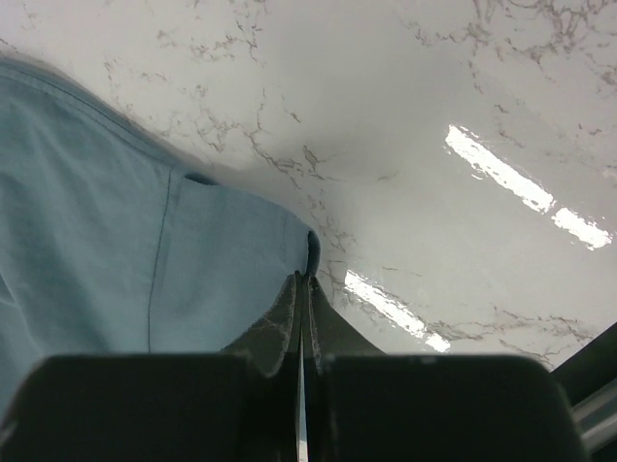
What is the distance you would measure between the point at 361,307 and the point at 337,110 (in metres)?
0.109

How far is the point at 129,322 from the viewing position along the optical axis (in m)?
0.247

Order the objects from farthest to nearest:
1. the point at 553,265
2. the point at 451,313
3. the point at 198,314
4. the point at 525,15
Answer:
the point at 198,314 > the point at 451,313 > the point at 553,265 > the point at 525,15

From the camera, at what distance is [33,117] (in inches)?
8.69

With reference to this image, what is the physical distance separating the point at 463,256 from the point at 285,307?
4.81 inches

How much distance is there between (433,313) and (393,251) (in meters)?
0.042

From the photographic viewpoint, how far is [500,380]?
0.032 metres

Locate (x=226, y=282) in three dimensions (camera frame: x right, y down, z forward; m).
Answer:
(-0.047, 0.030, 0.219)

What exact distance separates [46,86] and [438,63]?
218mm

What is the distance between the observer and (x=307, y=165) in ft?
0.659

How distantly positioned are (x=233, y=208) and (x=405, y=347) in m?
0.126

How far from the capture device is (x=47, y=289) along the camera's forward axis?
0.805 ft

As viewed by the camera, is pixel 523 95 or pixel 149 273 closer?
pixel 523 95

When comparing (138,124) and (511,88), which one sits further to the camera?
(138,124)

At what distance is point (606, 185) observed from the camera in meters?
0.169

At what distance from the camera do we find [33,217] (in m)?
0.237

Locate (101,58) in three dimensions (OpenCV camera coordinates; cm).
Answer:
(-11.7, -9.7, 21.2)

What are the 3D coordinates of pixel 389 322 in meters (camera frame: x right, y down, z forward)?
(0.046, 0.052, 0.216)

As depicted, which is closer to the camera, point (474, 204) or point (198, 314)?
point (474, 204)

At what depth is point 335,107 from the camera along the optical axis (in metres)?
0.188

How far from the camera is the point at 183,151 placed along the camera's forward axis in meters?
0.216

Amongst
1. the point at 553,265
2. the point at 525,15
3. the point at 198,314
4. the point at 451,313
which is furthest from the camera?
the point at 198,314

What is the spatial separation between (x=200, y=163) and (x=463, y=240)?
0.149 m
